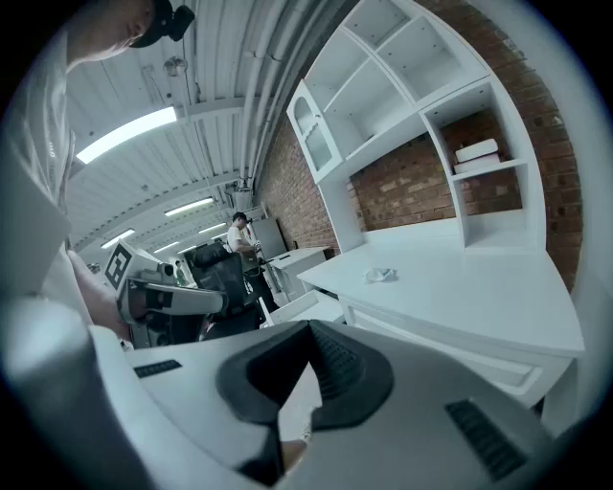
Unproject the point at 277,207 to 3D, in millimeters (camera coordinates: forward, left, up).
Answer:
(2800, 633, 860)

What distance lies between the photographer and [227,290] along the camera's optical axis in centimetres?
123.0

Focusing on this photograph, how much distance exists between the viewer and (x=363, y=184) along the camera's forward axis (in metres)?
0.97

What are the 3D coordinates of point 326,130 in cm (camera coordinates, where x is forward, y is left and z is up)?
(65.2, -9.4, 65.1)

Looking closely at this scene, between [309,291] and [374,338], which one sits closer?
[374,338]

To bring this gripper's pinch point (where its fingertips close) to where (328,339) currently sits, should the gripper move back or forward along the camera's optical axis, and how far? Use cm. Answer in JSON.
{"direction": "back", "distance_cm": 2.6}

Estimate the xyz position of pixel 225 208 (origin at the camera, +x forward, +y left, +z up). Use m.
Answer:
(4.193, 2.689, 1.352)

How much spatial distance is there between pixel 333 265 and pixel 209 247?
3.954ft

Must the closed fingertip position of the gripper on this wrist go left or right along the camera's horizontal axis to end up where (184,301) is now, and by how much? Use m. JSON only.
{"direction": "left", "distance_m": 0.137}

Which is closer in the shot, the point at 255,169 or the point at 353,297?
the point at 353,297

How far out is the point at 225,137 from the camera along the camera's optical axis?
74.58 inches

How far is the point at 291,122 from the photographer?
0.87m

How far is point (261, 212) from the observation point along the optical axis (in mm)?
3669

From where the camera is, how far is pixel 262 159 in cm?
245.8

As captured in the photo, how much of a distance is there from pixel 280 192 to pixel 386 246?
2133 mm

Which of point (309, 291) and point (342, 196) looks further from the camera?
point (342, 196)

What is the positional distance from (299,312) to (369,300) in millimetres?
540

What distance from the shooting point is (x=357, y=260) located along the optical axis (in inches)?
28.90

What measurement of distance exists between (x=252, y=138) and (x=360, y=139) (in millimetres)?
1865

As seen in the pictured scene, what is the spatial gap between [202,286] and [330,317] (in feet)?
4.10

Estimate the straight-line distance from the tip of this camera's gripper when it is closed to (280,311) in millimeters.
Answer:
741

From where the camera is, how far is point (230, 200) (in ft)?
13.18

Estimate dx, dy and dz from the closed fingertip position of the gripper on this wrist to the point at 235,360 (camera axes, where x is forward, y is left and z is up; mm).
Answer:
(-61, 23, 8)

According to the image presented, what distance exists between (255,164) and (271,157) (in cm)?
47.7

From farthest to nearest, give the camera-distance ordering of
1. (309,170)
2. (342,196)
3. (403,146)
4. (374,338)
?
(309,170), (342,196), (403,146), (374,338)

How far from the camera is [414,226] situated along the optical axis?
0.70 metres

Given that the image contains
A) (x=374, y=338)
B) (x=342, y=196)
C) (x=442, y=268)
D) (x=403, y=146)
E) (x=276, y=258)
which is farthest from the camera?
(x=276, y=258)
